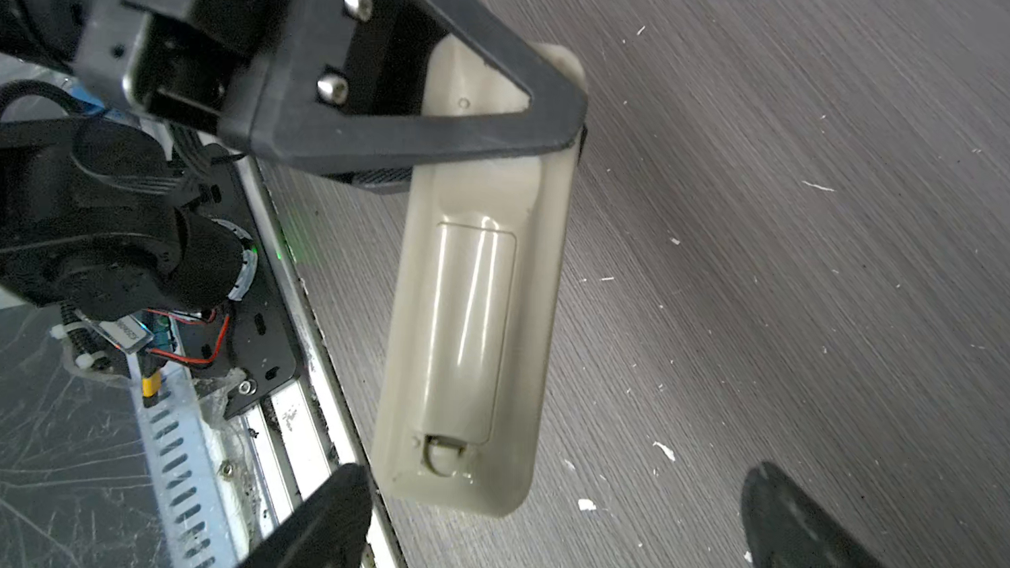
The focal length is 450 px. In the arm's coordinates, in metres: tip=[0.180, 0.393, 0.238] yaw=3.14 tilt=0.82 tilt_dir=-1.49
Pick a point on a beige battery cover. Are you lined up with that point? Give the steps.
Beige battery cover: at (455, 436)
Where the gripper would land if it went straight down: (582, 427)
Offset right in the image ≈ -0.029 m
Offset up in the image ≈ 0.008 m
Image right, in the arm's axes = (cos(yaw), sin(yaw)) = (cos(3.14), sin(3.14)) = (-1.000, 0.002)
Image up, in the arm's axes = (-sin(yaw), cos(yaw)) = (-0.002, -1.000)
Move = offset right * image right + offset up * image up = -0.029 * (-1.000, 0.002) + 0.008 * (-0.002, -1.000) = (0.029, -0.008) m
New position = tip + move = (0.180, 0.393) + (0.029, -0.008) = (0.209, 0.385) m
Length of the move = sqrt(0.029^2 + (-0.008)^2) = 0.030 m
Lined up (within 0.02 m)? 0.030 >= 0.02, so no
